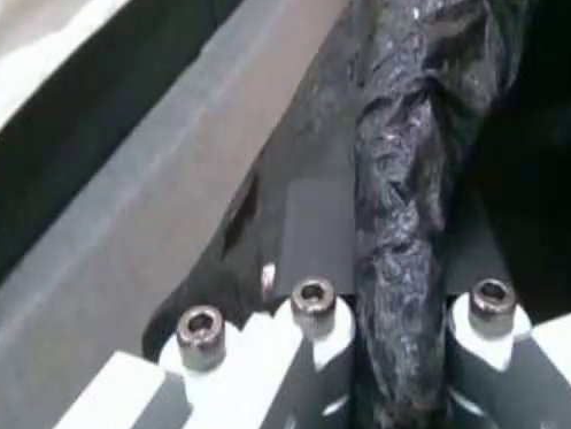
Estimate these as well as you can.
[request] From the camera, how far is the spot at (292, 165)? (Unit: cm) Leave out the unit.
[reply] 13.1
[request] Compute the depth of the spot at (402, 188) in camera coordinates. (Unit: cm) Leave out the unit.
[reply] 10.2
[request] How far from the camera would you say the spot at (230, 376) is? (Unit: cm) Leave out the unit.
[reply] 8.2
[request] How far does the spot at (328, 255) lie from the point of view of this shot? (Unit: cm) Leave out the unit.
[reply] 10.5
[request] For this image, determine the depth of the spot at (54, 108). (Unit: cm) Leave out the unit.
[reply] 37.8
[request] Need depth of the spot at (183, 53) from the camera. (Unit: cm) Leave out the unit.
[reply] 49.9
